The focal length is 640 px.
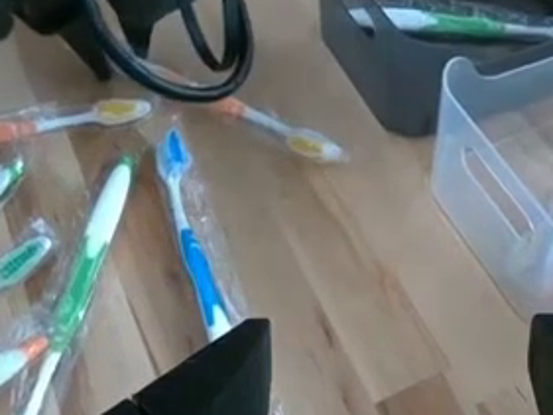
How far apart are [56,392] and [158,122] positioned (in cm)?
16.9

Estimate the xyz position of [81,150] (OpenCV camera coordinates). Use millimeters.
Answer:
(-111, -33, 383)

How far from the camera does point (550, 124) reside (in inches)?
15.46

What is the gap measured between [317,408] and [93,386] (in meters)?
0.105

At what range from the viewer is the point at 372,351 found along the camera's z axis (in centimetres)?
31.1

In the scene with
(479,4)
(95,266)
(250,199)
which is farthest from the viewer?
(479,4)

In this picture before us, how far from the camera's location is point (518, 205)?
0.276m

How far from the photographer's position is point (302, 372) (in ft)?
1.000

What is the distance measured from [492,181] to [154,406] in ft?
0.813

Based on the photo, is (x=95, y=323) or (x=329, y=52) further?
(x=329, y=52)

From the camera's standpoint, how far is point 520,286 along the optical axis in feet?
1.001

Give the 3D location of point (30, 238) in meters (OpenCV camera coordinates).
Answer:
(-0.125, 0.017, 0.341)

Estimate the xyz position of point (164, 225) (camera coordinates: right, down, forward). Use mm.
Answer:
(-60, 10, 354)

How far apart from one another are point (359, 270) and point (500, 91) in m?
0.132

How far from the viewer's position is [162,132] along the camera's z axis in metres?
0.390

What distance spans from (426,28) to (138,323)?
27.1cm

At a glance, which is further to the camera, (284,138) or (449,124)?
(284,138)

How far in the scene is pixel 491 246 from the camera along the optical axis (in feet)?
1.041

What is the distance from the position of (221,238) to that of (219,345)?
25.6 cm

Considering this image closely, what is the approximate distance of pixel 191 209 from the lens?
1.180ft

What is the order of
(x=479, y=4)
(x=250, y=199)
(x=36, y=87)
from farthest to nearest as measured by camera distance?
(x=479, y=4) → (x=36, y=87) → (x=250, y=199)

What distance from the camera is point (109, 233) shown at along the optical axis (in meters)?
0.343

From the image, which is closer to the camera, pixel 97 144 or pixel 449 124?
pixel 449 124
